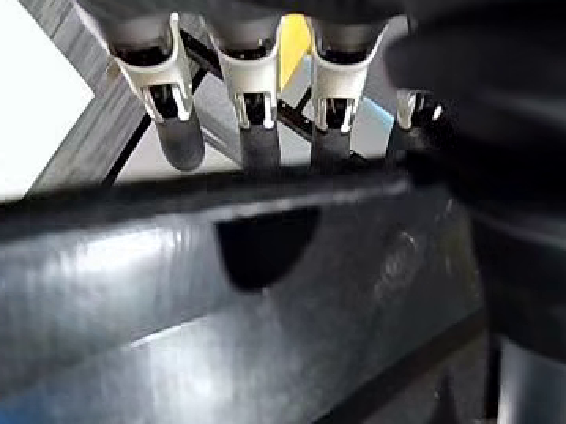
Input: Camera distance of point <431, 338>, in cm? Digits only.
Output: 13.6
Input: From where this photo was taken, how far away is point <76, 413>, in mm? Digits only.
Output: 89
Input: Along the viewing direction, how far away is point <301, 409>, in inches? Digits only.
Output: 4.7
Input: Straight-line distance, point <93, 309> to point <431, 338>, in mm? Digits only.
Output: 96
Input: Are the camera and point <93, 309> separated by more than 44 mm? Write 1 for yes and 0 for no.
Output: 1
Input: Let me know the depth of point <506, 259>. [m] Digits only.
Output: 0.062
